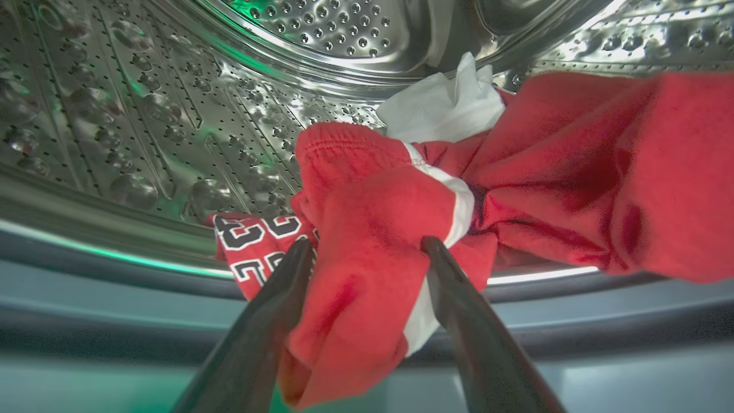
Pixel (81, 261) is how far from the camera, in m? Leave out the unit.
0.099
